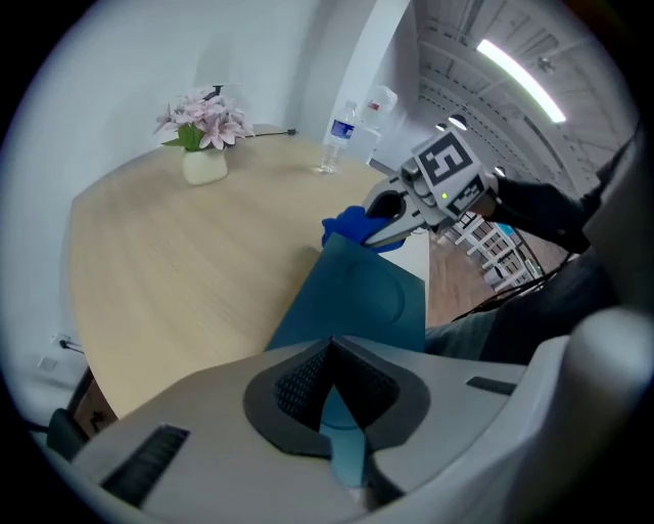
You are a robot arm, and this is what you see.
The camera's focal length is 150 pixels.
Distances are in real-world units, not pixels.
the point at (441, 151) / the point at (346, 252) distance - 169 millimeters.
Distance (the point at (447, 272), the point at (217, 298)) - 2464 millimeters.
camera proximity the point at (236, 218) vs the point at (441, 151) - The point at (441, 151).
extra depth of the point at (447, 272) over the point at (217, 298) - 1669 millimeters.
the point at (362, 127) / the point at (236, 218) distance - 1779 millimeters.
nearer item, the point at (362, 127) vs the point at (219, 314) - The point at (219, 314).
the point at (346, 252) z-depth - 188 millimeters.
